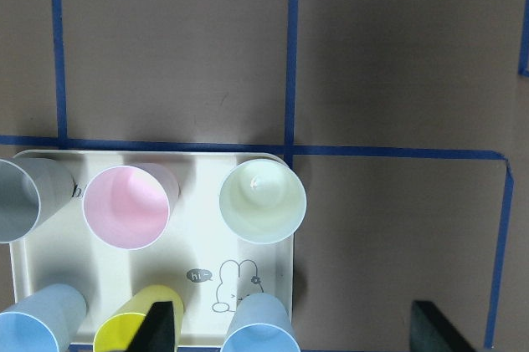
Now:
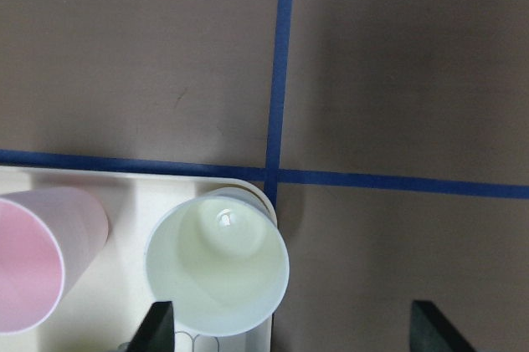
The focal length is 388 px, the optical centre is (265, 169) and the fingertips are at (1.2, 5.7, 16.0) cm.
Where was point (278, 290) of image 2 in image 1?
[299, 218]
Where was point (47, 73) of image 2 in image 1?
[131, 87]
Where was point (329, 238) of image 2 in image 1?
[330, 191]
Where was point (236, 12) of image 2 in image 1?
[259, 39]
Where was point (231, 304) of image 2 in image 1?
[268, 231]
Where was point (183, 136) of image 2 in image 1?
[227, 125]
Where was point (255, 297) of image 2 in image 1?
[283, 226]
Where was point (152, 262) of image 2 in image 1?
[222, 204]
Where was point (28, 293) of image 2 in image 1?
[135, 231]
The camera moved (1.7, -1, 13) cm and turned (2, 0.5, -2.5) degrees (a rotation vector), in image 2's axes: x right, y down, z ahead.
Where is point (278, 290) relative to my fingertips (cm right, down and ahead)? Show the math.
Same point in image 1: (299, 218)
Lens distortion: small
With the camera's turn undone = (299, 218) rotated by (-2, -0.5, 2.5) degrees = (293, 233)
Disparity in y = 233 - 290 = -57 px
Pixels from centre = 233 - 169 = 64 px
Depth = (focal length * move down - pixels from centre * move ahead) / disparity = (388 * (-1) - 64 * 13) / (-57) = (-388 - 832) / (-57) = -1220 / (-57) = 21.4 cm
Right of the camera = (x - centre x) * depth / focal length = (278 - 265) * 21.4 / 388 = 0.7 cm
Down from the camera = (y - centre y) * depth / focal length = (290 - 169) * 21.4 / 388 = 6.7 cm
From the fingertips = (right, down, depth) - fingertips = (0.7, 6.7, 21.4) - (1.2, 5.7, 16.0) = (-0.5, 1.0, 5.4) cm
Between the fingers? no
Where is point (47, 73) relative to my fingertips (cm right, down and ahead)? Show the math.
Same point in image 1: (131, 87)
Lens distortion: small
With the camera's turn undone = (131, 87) rotated by (-2, -0.5, 2.5) degrees = (132, 95)
Disparity in x = 132 - 47 = 85 px
Pixels from centre = 132 - 265 = -133 px
Depth = (focal length * move right - pixels from centre * move ahead) / disparity = (388 * 1.7 - (-133) * 13) / 85 = (659.6 - (-1729)) / 85 = 2388.6 / 85 = 28.1 cm
Right of the camera = (x - centre x) * depth / focal length = (47 - 265) * 28.1 / 388 = -15.8 cm
Down from the camera = (y - centre y) * depth / focal length = (73 - 169) * 28.1 / 388 = -7.0 cm
From the fingertips = (right, down, depth) - fingertips = (-15.8, -7.0, 28.1) - (1.2, 5.7, 16.0) = (-17.0, -12.7, 12.1) cm
Between the fingers? no
